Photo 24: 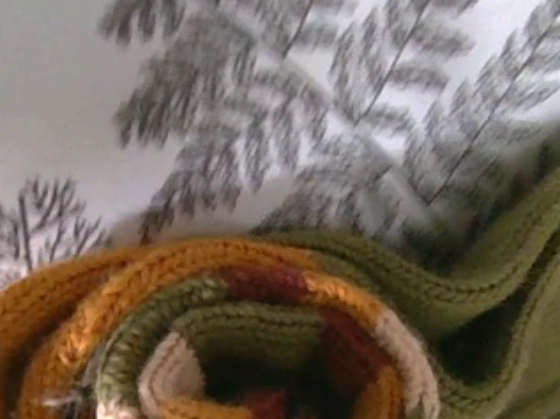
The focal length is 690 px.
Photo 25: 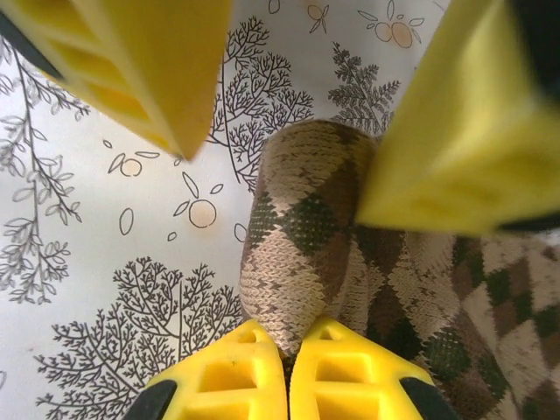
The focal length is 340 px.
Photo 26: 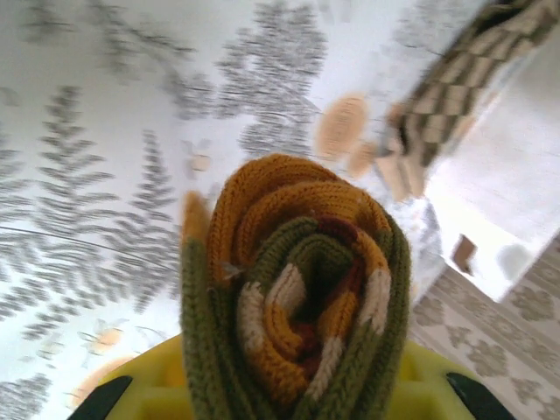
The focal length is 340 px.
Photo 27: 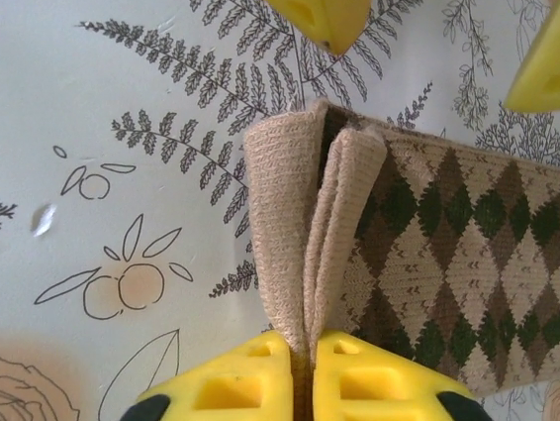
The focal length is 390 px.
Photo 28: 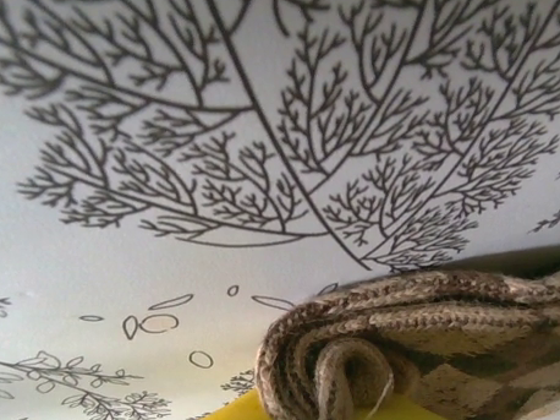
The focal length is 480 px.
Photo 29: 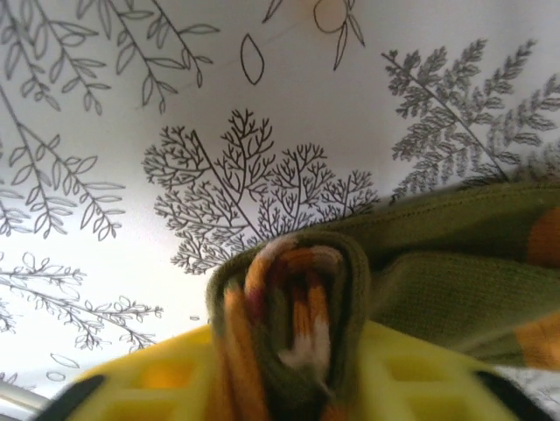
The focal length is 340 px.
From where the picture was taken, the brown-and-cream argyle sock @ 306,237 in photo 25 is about 0.080 m away.
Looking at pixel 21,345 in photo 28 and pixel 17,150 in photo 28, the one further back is pixel 21,345 in photo 28.
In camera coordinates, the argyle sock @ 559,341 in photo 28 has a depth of 0.083 m.
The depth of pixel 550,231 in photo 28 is 0.073 m.
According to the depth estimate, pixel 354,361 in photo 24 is 0.075 m from the camera.
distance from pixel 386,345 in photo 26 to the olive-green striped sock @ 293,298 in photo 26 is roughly 0.020 m
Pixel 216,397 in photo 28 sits 0.104 m from the camera.
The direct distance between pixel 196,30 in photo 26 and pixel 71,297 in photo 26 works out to 0.116 m.
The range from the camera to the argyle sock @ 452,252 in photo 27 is 0.119 m.
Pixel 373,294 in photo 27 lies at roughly 0.108 m from the camera.
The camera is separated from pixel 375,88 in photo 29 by 0.075 m.
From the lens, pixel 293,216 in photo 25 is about 0.081 m away.
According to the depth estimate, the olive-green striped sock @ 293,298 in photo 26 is 0.069 m from the camera.
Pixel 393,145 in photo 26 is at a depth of 0.228 m.
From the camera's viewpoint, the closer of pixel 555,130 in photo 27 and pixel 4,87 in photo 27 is pixel 4,87 in photo 27.
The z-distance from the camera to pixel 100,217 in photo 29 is 0.086 m.
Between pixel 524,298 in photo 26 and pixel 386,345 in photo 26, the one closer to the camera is pixel 386,345 in photo 26.
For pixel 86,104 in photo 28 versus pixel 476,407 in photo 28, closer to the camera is pixel 86,104 in photo 28.
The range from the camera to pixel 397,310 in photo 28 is 0.078 m.
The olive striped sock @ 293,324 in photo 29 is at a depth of 0.075 m.
